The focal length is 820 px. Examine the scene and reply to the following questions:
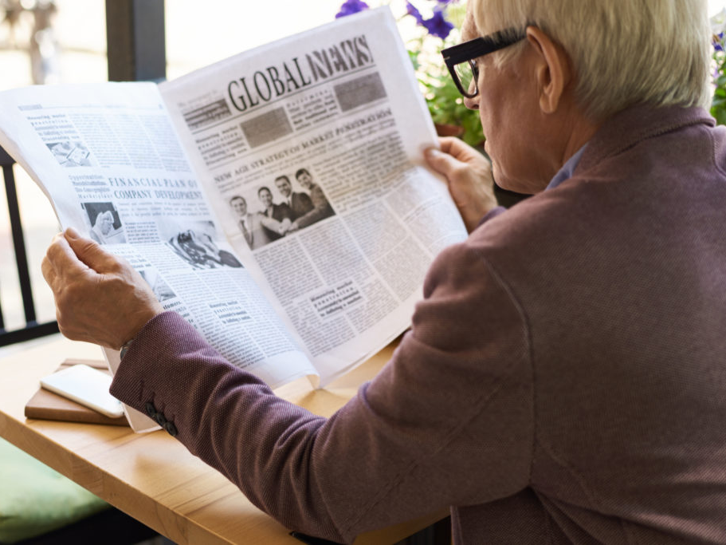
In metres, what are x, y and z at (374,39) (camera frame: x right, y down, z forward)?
(0.01, -0.29, 1.04)

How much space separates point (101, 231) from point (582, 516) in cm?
52

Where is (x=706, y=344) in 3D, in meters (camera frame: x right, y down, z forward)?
(0.25, 0.05, 0.60)

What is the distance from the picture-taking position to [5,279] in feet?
11.7

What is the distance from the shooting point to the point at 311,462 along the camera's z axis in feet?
2.14

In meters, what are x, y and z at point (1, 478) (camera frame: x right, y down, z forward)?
(-0.52, 0.29, 1.17)

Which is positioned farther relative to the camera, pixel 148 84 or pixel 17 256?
pixel 17 256

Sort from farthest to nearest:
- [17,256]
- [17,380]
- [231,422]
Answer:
[17,256] > [17,380] > [231,422]

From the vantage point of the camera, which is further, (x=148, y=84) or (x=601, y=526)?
(x=148, y=84)

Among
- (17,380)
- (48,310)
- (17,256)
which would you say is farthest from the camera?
(48,310)

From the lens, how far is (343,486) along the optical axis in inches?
24.9

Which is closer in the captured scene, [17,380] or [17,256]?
[17,380]

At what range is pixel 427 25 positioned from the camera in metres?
1.30

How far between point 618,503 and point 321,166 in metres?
0.55

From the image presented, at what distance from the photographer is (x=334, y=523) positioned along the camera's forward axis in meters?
0.64

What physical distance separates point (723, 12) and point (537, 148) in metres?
0.55

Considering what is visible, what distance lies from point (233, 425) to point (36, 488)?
0.60 m

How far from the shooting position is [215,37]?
9036 mm

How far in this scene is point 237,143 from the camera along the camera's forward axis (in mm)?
983

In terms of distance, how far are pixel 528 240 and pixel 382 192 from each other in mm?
464

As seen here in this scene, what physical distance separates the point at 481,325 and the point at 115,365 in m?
0.40

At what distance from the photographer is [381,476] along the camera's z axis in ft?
2.01

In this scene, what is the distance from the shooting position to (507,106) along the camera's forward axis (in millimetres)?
739
